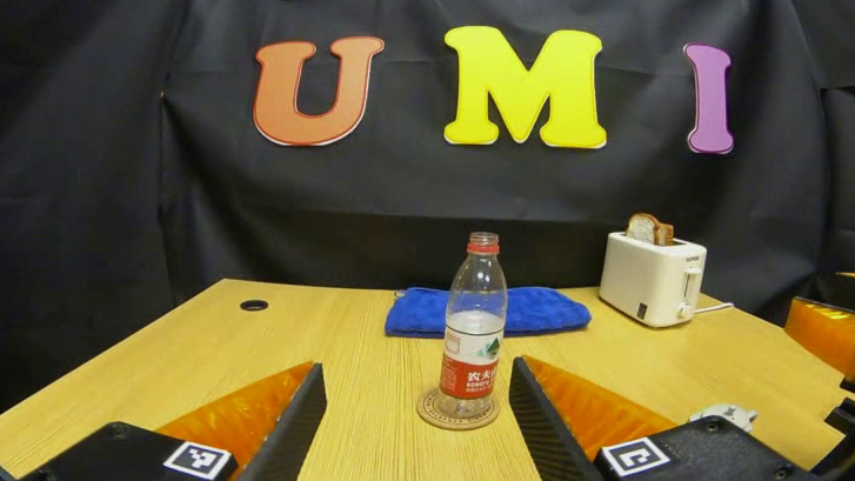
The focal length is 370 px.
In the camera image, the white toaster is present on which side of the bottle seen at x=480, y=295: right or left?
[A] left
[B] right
B

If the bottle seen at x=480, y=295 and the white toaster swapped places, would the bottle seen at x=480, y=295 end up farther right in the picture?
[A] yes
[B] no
A

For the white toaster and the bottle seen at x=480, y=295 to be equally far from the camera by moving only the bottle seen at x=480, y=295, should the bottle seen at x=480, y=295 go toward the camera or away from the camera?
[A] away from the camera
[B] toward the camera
A

